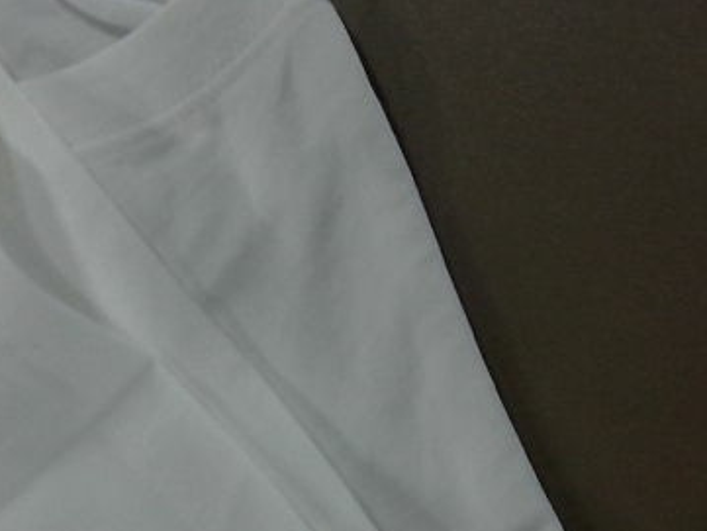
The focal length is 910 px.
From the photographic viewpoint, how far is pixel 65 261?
0.216 m

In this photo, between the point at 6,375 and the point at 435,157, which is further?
the point at 6,375

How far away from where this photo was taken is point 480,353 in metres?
0.179

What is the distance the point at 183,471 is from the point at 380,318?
2.16 inches

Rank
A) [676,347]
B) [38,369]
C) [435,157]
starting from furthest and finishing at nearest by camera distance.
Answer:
[38,369], [435,157], [676,347]

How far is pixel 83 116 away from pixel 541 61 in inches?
4.30

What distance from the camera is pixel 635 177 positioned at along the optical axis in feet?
0.565

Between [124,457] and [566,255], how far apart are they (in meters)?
0.105

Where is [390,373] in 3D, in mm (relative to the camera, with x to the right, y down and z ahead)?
(8, 22, 184)

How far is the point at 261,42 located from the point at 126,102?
0.037 meters

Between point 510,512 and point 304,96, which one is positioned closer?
point 510,512

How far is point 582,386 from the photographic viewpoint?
0.173 metres

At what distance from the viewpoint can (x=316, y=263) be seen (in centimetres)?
19.3

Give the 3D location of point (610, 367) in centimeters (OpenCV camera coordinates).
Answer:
(4.9, 2.0, 17.1)

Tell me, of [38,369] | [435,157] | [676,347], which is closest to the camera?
[676,347]

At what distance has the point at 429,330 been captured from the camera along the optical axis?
7.16 inches

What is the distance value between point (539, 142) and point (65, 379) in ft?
0.388

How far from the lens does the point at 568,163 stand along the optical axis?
0.177 m

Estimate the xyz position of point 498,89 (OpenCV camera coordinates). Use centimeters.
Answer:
(3.0, -3.6, 18.4)

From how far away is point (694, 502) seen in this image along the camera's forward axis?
0.538 feet

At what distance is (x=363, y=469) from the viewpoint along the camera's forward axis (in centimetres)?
18.4
